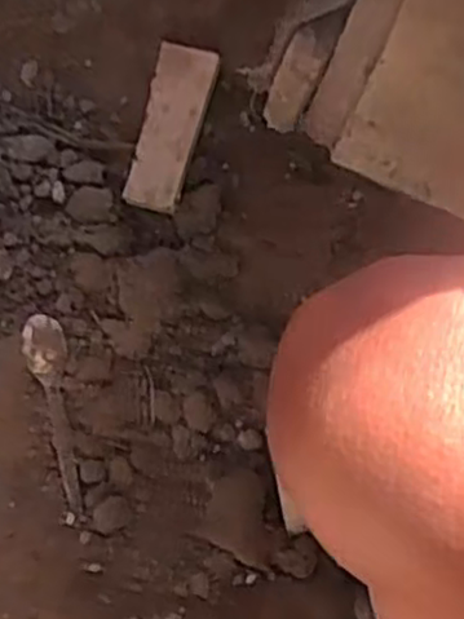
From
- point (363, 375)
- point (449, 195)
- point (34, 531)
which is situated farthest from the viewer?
point (34, 531)

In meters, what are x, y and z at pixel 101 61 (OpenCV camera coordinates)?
(-0.098, -0.185, 0.688)

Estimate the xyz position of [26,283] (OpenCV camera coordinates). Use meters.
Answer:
(-0.154, -0.019, 0.672)

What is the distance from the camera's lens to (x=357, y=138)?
54.2 cm

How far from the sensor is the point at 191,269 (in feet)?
2.18

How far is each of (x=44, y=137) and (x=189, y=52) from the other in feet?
0.41

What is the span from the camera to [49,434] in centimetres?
63.7

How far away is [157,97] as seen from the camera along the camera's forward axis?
2.147 feet

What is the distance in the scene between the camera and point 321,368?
0.822ft

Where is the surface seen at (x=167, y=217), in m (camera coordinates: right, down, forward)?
(-0.047, -0.066, 0.662)

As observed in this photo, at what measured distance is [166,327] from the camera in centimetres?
64.8

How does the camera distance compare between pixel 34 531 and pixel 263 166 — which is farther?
pixel 263 166

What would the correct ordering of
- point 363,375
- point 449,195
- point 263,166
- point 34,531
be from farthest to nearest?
point 263,166, point 34,531, point 449,195, point 363,375

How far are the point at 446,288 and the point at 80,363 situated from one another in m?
0.44

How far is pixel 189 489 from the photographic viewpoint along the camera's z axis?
0.64m

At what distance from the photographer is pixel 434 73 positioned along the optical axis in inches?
18.60

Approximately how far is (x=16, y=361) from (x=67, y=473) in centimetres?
9.0

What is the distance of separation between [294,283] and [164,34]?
0.680 ft

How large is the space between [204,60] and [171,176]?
8.8cm

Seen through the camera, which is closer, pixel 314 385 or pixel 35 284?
pixel 314 385

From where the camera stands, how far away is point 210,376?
2.126ft

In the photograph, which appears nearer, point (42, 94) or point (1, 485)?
point (1, 485)

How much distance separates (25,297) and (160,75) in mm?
190
